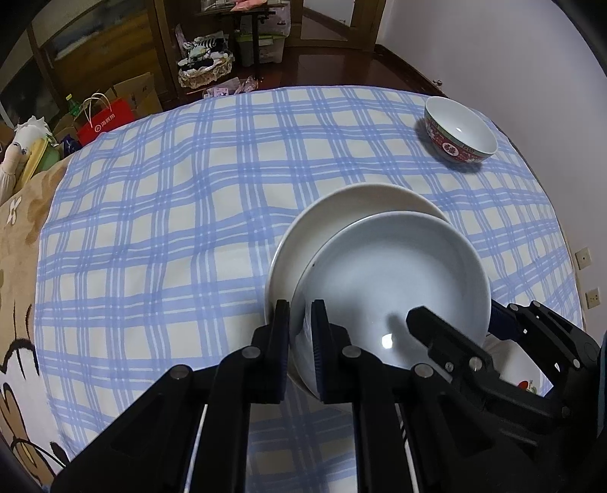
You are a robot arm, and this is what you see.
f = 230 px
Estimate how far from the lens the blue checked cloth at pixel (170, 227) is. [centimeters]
around 20 cm
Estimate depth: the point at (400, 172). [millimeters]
around 231 mm
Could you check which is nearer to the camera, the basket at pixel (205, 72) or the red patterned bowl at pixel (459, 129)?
the red patterned bowl
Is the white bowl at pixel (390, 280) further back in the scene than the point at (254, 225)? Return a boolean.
false
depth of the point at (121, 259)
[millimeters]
around 178 mm
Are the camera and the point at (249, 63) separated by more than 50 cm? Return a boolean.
true
